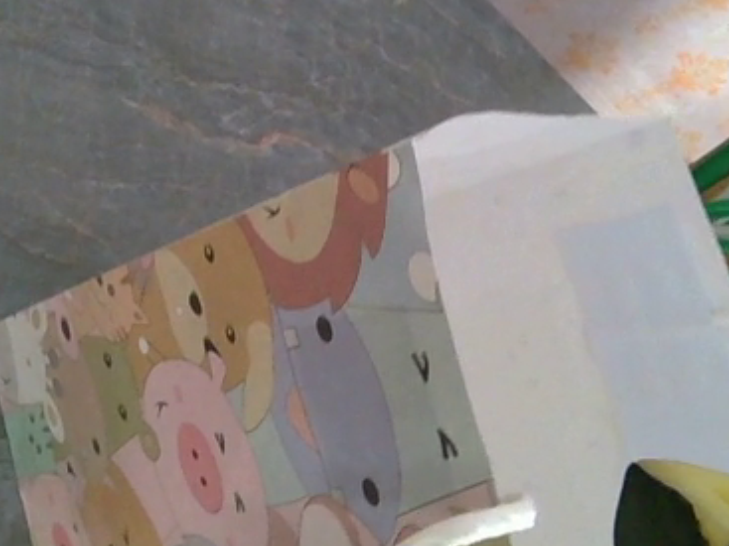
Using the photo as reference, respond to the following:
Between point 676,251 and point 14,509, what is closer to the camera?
point 676,251

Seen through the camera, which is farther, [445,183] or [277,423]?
[277,423]

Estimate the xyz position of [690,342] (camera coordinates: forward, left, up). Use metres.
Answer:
(0.211, -0.083, -0.017)

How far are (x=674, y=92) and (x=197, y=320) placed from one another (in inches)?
25.60

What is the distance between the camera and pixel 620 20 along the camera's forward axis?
683mm

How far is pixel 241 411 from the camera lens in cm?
20.2

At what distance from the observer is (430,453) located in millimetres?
157

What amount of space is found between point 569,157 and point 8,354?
0.245 meters

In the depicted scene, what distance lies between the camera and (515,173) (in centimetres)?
17.7

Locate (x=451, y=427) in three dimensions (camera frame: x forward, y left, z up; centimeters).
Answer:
(15.2, -1.6, -2.9)

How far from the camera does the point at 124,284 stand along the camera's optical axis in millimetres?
235

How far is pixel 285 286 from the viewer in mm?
180

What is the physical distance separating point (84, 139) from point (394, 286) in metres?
0.288

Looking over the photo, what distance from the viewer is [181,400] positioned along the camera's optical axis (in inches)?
8.78

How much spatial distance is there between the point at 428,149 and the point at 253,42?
361 mm

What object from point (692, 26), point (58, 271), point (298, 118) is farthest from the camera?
point (692, 26)

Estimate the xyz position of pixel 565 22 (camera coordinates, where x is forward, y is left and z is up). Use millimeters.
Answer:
(696, -176, 222)

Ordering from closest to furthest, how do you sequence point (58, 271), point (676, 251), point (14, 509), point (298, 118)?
point (676, 251), point (14, 509), point (58, 271), point (298, 118)

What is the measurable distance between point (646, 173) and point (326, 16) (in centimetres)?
37.5

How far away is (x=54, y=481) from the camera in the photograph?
30.9 centimetres

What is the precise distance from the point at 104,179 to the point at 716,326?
296 mm

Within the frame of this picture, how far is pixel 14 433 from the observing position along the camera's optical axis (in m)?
0.332

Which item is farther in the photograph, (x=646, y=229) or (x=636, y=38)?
(x=636, y=38)
